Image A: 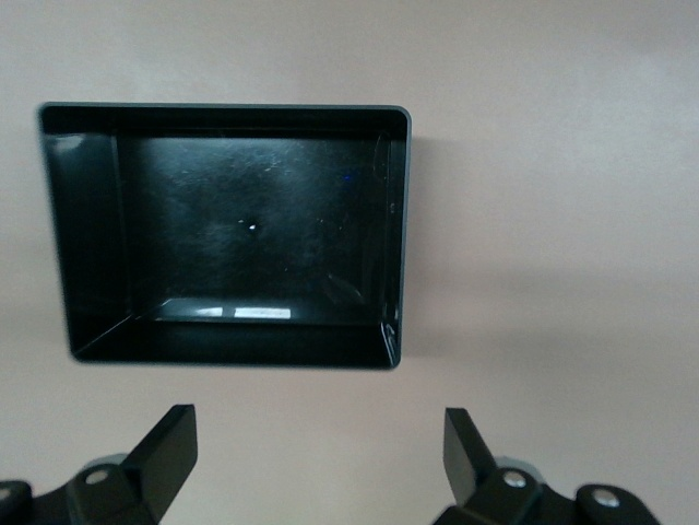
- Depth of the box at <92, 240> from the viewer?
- 17.1in
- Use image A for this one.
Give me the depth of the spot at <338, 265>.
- 19.2in
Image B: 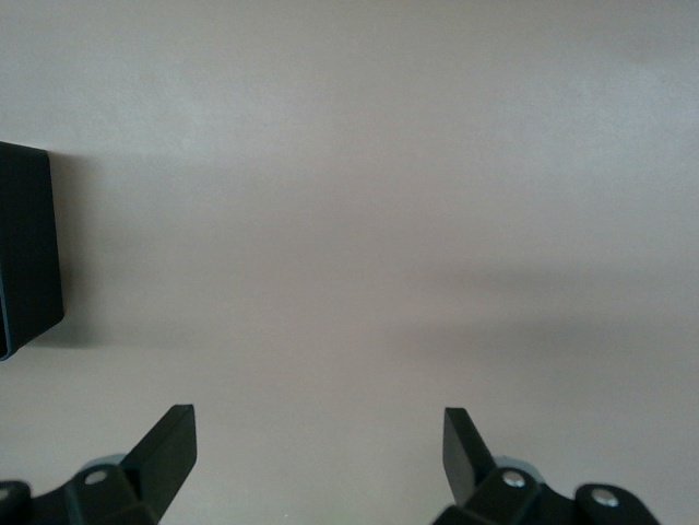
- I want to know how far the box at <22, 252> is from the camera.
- 18.4in
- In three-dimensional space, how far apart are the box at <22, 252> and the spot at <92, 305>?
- 4.4in
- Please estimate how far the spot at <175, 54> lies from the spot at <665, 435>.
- 31.7in
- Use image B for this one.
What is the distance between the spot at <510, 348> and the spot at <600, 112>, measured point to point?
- 12.2in
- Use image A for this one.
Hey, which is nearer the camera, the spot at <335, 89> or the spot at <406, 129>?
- the spot at <406, 129>
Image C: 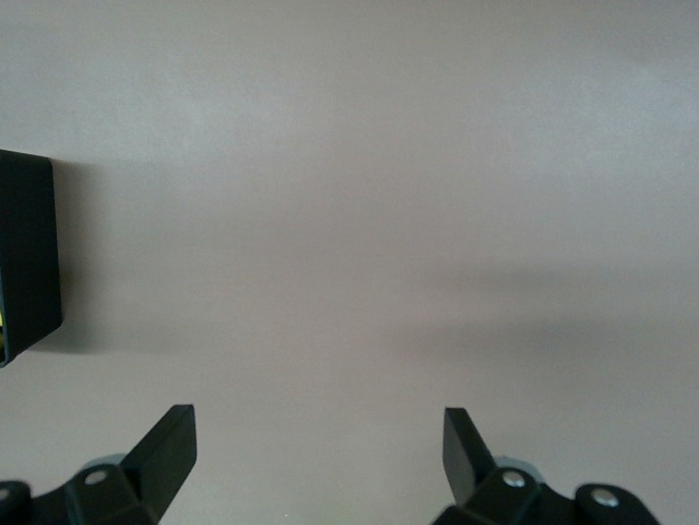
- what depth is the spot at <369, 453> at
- 23.2in
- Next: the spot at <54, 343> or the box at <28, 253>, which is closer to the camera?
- the box at <28, 253>
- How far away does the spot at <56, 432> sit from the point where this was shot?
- 23.1in
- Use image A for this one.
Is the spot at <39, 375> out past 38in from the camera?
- no
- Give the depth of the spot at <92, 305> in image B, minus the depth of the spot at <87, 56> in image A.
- 4.3in
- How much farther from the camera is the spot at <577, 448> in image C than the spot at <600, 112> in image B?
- 3.4in
